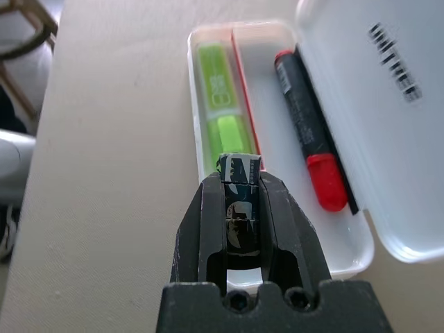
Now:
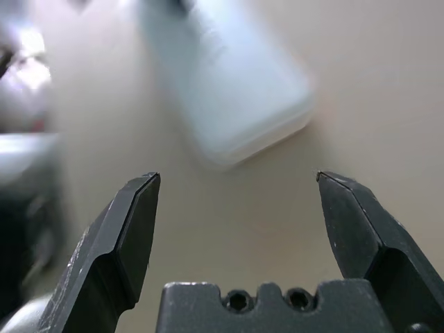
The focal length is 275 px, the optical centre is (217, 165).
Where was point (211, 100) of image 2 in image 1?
hidden
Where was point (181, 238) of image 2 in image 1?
out of view
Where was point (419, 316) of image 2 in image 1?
on the gripper
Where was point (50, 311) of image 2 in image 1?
on the gripper
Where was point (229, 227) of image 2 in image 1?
out of view
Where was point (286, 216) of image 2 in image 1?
out of view
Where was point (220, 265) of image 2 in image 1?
out of view
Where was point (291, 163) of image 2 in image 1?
hidden
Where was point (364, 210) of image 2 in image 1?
on the gripper
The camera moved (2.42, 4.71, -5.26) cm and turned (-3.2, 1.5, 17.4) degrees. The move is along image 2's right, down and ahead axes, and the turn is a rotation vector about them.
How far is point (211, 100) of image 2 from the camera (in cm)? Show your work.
Match in image 1: hidden, so can't triangulate
Estimated depth ≈ 22.6 cm
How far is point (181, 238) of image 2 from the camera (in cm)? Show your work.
Match in image 1: out of view, so can't triangulate
Estimated depth ≈ 19.2 cm
